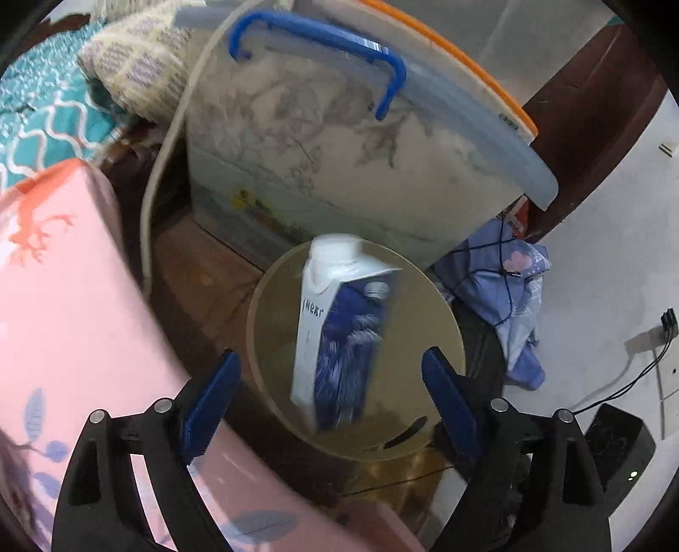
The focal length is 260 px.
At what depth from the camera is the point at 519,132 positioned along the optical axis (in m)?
0.153

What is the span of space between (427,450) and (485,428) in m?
0.469

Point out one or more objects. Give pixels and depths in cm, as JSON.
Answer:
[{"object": "round beige plastic bin", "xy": [450, 314], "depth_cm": 26.3}]

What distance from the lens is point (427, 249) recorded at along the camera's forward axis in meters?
0.272

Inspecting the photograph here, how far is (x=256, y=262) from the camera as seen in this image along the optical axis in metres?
0.430

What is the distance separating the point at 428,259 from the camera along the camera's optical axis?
0.290m

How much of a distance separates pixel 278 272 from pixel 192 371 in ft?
0.792

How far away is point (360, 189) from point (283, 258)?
3.79 inches

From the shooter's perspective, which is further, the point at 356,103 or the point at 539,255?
the point at 539,255

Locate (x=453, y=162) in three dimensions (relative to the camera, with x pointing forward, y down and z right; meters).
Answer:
(0.177, -0.099, 0.096)

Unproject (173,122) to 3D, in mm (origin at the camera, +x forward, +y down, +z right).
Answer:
(164, -143, -140)

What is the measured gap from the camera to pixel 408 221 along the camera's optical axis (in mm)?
243

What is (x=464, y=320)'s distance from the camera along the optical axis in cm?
53.1

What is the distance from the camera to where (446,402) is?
0.274 feet

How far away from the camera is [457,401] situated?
75 mm

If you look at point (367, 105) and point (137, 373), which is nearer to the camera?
point (137, 373)

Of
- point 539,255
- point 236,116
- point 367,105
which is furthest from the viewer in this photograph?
point 539,255

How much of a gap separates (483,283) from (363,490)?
1.498 ft
